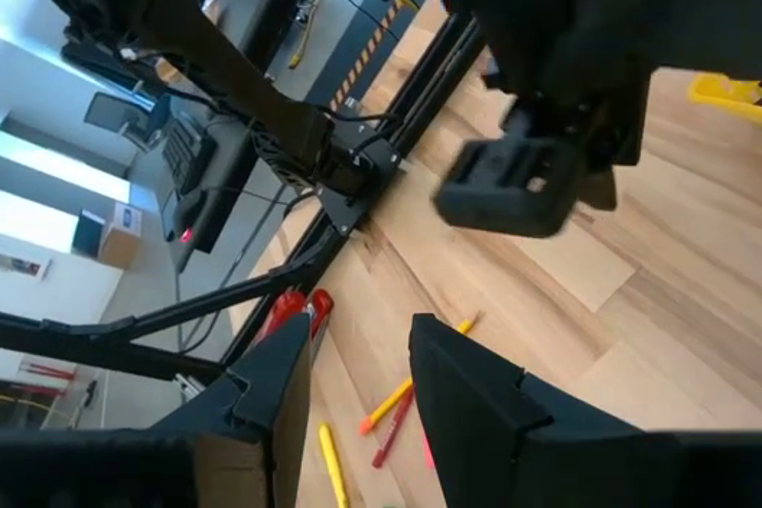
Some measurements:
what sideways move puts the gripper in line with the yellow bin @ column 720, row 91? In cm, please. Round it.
From here, 23 centimetres to the right.
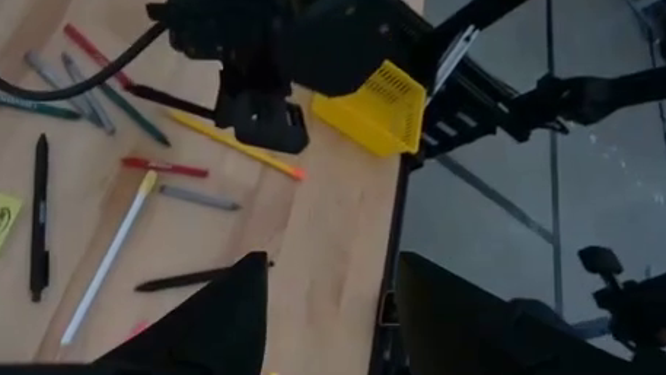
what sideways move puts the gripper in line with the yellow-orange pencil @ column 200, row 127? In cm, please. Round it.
From here, 11 centimetres to the left.
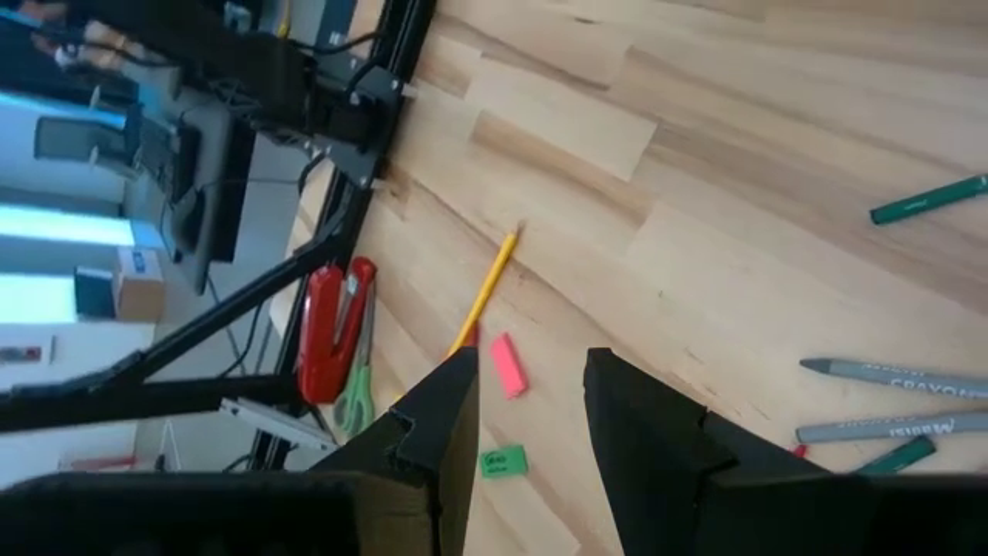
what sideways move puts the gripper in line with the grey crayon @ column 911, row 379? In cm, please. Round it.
From here, 18 centimetres to the right.
